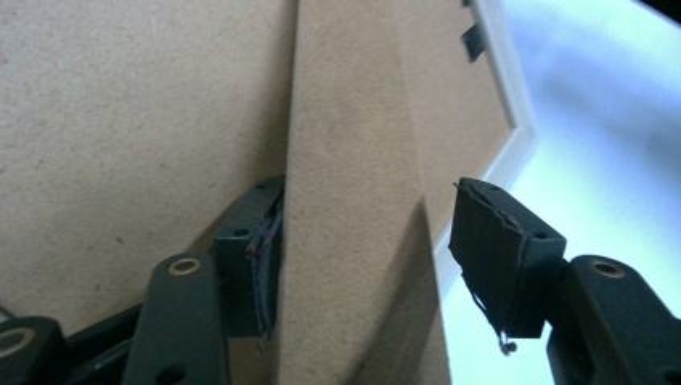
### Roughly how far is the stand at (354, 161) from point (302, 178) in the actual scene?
1.4 cm

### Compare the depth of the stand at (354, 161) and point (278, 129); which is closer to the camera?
the stand at (354, 161)

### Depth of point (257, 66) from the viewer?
12.4 cm

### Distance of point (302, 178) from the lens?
8.8 cm

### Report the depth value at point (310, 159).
9.1 cm

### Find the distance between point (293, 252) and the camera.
8.1 cm

